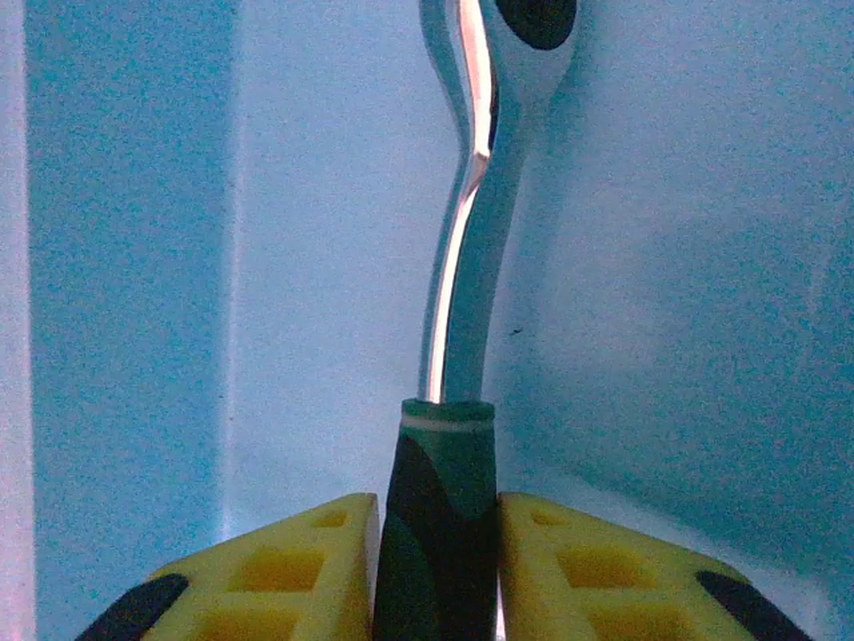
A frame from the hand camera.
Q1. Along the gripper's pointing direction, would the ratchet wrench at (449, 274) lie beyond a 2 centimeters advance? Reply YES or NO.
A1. NO

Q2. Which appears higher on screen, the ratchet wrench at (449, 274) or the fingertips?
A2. the ratchet wrench at (449, 274)

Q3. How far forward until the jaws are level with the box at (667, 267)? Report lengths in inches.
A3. 0.8 inches

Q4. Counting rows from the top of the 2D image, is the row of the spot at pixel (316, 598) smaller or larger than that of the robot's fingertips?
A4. larger

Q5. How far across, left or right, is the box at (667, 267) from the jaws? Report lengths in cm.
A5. 4.1 centimeters to the right

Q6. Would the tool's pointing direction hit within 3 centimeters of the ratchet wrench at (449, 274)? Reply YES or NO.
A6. NO

